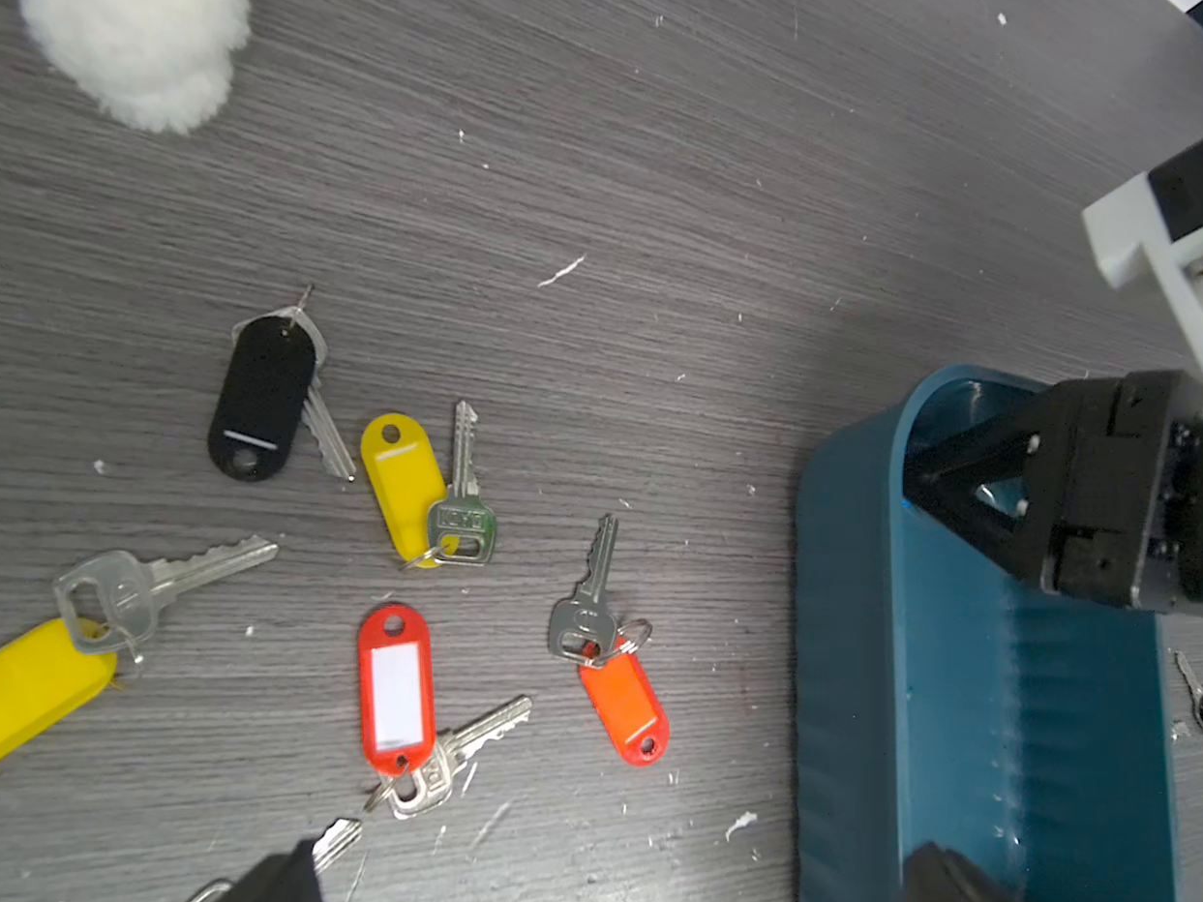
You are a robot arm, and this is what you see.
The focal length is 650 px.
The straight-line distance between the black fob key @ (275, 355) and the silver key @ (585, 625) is 13 centimetres.
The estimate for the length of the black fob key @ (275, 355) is 5 centimetres.
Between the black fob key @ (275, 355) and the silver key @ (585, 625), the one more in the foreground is the black fob key.
